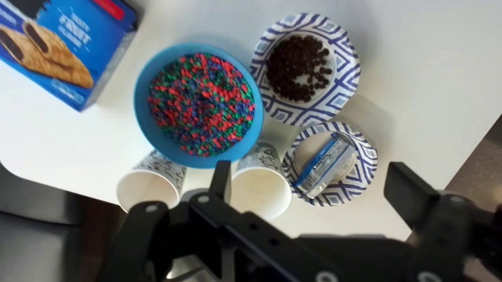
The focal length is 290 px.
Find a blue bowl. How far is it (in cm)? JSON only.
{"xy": [162, 143], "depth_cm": 42.7}
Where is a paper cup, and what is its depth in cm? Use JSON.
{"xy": [152, 181], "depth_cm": 47.2}
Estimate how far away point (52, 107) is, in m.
0.467
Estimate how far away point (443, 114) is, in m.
0.441
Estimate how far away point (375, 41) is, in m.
0.402
